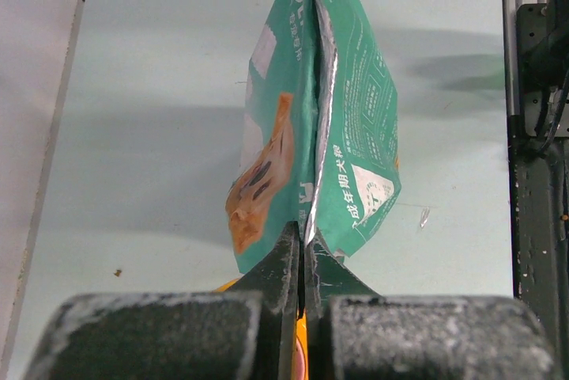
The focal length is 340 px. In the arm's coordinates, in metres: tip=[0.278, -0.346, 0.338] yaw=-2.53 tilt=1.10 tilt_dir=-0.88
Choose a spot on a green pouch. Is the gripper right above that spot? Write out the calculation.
Green pouch: pixel (318, 177)
Spot straight below the gripper: (343, 252)
Gap right in the image ~ 0.010 m (measured parallel to the ground, though from here the point appears left of the landing spot)
Gap up in the image ~ 0.018 m
Image right, in the arm's axes = (cos(yaw), sin(yaw)) = (cos(-2.53), sin(-2.53)) = (-0.819, -0.574)
Image up, in the arm's axes = (-sin(yaw), cos(yaw)) = (0.574, -0.819)
Move = gap right * image right + gap up * image up = 0.010 * (-0.819, -0.574) + 0.018 * (0.574, -0.819) = (0.002, -0.020) m
New position = tip + move = (0.278, -0.346) + (0.002, -0.020) = (0.280, -0.366) m
Length of the move = sqrt(0.002**2 + (-0.020)**2) = 0.02010 m
Lined up (within 0.02 m)? 0.02010 >= 0.02, so no
